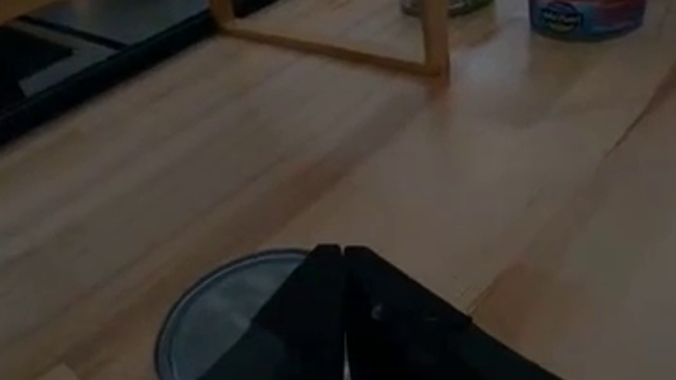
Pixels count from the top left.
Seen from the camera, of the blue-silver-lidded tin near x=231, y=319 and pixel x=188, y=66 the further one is pixel x=188, y=66.
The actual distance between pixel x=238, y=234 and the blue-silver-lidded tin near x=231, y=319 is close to ten centimetres.
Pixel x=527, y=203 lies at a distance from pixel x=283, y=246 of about thirteen centimetres.
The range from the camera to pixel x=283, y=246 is thirty-one centimetres.
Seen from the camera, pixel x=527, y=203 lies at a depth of thirty-two centimetres.
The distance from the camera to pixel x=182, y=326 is twenty-three centimetres.
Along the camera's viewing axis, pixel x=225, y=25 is fifty-eight centimetres out.
